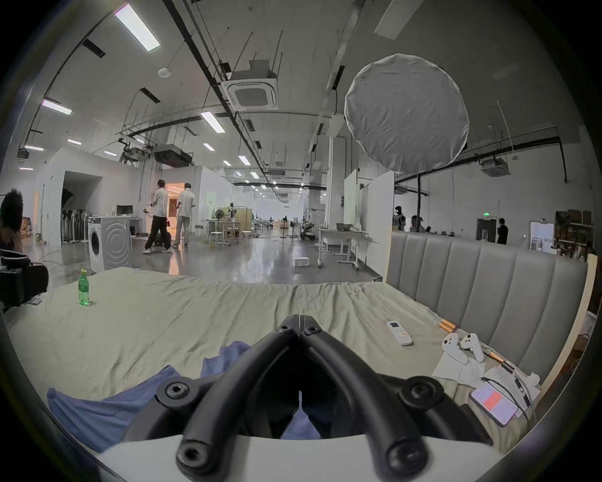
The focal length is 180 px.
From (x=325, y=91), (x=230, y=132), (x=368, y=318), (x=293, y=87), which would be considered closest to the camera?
(x=368, y=318)

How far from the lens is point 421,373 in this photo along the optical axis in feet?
1.027

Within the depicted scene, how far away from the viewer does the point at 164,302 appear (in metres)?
0.603

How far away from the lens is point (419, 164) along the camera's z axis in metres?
0.976

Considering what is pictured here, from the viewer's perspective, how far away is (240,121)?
4.794 metres

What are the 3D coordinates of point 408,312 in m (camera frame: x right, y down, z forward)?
(0.474, 0.317, 0.658)

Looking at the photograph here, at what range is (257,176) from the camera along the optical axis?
303.64 inches

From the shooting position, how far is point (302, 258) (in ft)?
11.231

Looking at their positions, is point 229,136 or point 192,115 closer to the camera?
point 192,115

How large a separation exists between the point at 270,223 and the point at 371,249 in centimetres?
489.7

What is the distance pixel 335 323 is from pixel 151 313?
72.6cm

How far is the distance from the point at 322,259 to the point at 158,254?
4.090 meters

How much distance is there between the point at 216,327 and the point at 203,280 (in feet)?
1.739

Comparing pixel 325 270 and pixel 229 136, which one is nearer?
pixel 325 270

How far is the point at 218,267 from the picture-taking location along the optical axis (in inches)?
118.27

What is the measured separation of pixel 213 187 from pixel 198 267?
5.412 m

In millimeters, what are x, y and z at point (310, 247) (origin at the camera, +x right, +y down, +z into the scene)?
(308, 207, 5865)

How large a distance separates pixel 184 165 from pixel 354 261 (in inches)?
292.16

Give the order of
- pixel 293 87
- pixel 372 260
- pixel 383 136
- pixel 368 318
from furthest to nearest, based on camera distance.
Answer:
pixel 293 87 > pixel 372 260 > pixel 383 136 > pixel 368 318

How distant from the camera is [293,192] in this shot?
758.7 cm

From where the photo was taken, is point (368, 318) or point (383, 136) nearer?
point (368, 318)

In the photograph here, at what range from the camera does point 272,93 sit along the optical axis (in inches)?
101.26

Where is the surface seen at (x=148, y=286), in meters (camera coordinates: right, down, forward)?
(-0.821, 0.245, 0.707)
